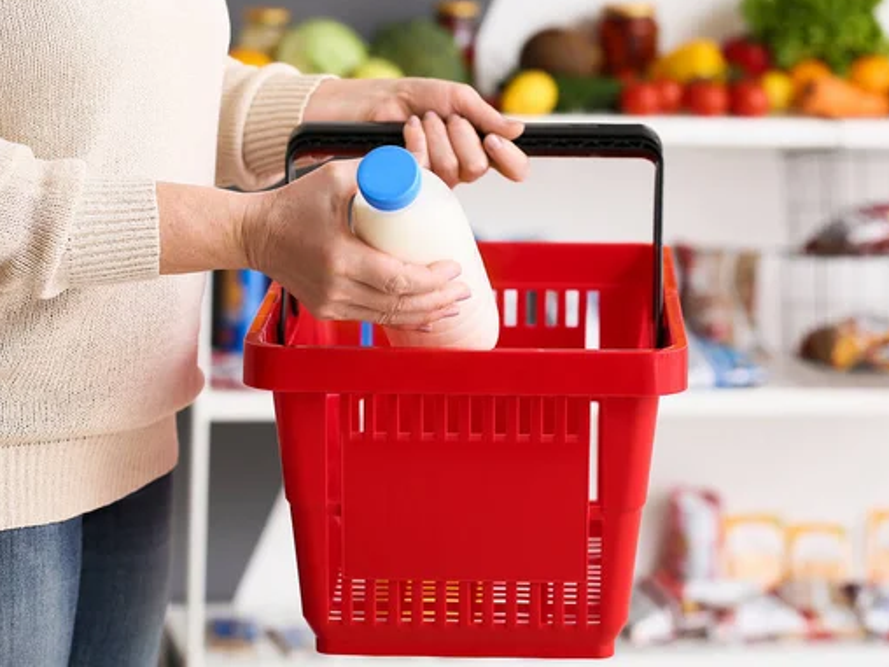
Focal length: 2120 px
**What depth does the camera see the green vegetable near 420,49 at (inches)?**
115.0in.

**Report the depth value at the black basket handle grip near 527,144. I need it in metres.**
Somewhere near 1.624m.

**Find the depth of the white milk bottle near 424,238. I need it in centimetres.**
147.9cm.

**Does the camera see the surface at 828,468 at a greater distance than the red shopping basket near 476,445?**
yes

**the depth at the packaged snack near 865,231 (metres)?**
Estimated at 2.994m.

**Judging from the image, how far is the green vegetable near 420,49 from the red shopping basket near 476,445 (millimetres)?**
I get 1472mm.

